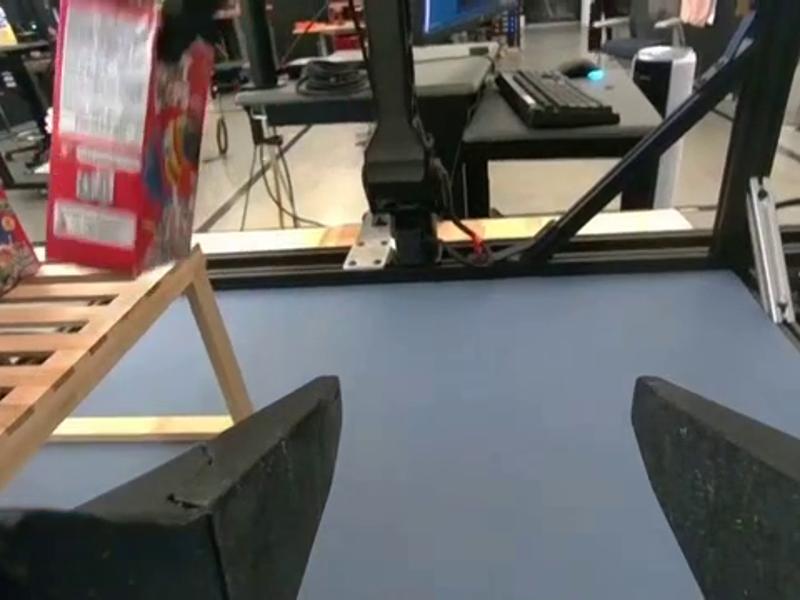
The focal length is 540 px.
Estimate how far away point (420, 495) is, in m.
0.375
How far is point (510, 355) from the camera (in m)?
0.500
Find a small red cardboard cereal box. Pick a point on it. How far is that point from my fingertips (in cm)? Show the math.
Where the fingertips would meet: pixel (489, 399), depth ≈ 11.0 cm
Small red cardboard cereal box: pixel (129, 102), depth ≈ 25.6 cm
Forward = object depth - fingertip depth = 25.6 - 11.0 = 14.6 cm
Right of the fingertips ≈ -15.9 cm
Down from the fingertips ≈ -11.6 cm
Total distance = √(forward² + right² + down²) = √(14.6² + (-15.9)² + (-11.6)²) = 24.5 cm
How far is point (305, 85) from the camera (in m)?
0.997
